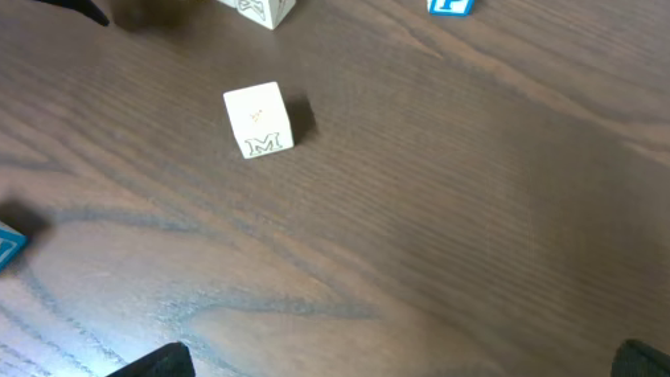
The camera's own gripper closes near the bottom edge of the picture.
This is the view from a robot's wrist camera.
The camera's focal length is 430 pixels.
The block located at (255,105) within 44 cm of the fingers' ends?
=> yep
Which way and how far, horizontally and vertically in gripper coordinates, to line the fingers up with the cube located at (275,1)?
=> You'd move 79 mm to the left and 84 mm up.
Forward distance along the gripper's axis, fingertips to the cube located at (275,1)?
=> 233 mm along the approach axis.
